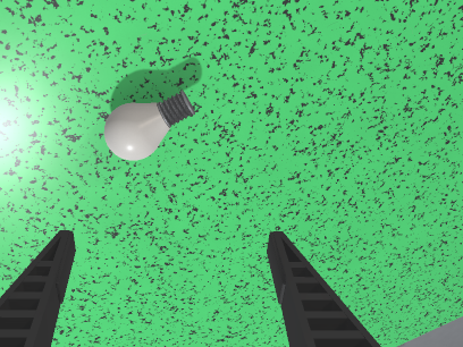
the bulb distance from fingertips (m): 0.11
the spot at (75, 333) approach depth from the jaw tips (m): 0.14
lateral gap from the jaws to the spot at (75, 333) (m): left by 0.09
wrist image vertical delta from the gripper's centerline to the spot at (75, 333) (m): down by 0.26
